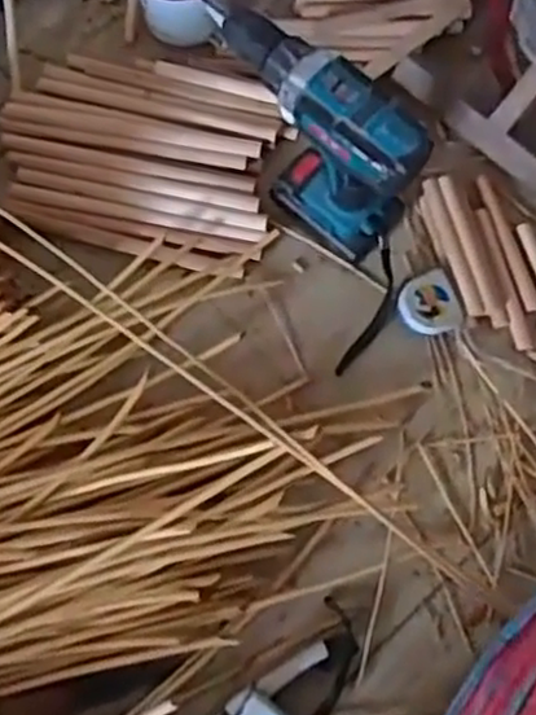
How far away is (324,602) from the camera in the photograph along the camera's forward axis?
73.2cm

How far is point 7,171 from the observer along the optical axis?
0.79 m

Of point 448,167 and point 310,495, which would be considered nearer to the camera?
point 310,495

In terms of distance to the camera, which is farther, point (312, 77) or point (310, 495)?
point (310, 495)

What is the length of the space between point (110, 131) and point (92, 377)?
232 mm

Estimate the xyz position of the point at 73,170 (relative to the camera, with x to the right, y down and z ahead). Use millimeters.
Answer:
(-183, -176, 784)

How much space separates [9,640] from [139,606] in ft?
0.32

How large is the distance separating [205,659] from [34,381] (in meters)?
0.27

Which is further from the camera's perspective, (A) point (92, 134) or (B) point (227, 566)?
(A) point (92, 134)

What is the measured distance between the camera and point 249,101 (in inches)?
30.98

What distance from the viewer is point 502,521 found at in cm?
74.5

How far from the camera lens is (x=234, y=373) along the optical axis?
2.519ft

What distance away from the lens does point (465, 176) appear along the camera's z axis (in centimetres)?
78.3

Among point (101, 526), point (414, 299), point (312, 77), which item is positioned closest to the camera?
point (312, 77)

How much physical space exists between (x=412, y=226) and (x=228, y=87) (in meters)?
0.22

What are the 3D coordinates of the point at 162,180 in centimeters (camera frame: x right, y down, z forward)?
(-9.8, -16.5, 77.8)

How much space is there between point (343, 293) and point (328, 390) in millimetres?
92

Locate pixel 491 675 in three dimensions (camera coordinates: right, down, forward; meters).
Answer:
(0.100, 0.142, 0.415)

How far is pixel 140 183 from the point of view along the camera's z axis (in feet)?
2.56

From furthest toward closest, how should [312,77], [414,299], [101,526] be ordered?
[414,299] → [101,526] → [312,77]

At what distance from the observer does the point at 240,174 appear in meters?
0.79

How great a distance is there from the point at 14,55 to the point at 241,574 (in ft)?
1.74

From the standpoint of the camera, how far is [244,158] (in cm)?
78.2
